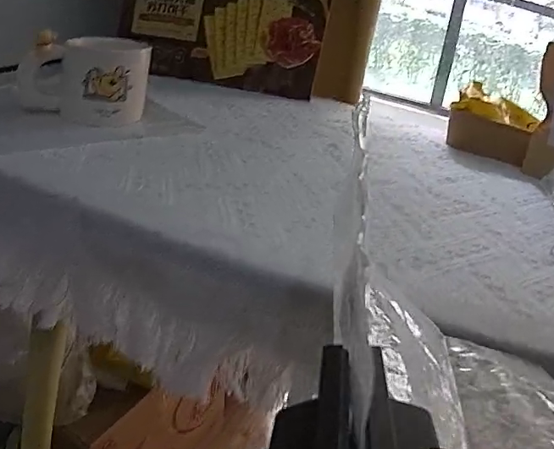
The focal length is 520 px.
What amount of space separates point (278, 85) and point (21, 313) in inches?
21.32

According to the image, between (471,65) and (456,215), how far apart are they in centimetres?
212.5

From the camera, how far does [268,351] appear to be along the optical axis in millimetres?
323

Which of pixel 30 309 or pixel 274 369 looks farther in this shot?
pixel 30 309

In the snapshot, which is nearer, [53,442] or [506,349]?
[506,349]

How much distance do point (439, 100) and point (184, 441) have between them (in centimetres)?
205.4

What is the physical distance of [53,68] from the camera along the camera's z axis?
0.491m

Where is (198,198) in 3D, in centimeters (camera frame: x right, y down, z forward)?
(-6.0, -2.0, 39.4)

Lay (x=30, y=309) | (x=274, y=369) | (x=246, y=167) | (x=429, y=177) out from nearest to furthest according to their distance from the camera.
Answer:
(x=274, y=369) < (x=30, y=309) < (x=246, y=167) < (x=429, y=177)

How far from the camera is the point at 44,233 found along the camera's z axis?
1.198 ft

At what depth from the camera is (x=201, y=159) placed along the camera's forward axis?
1.554ft

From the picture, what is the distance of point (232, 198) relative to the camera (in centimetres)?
40.5

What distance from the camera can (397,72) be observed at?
2463mm

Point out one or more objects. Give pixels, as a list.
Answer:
- large clear plastic bag (357, 233)

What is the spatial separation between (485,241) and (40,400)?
1.720ft

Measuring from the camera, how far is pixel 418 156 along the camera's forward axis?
0.629 m

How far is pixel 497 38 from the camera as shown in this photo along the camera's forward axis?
2187 mm

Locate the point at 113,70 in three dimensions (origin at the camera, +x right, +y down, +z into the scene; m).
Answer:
(-0.170, -0.155, 0.497)
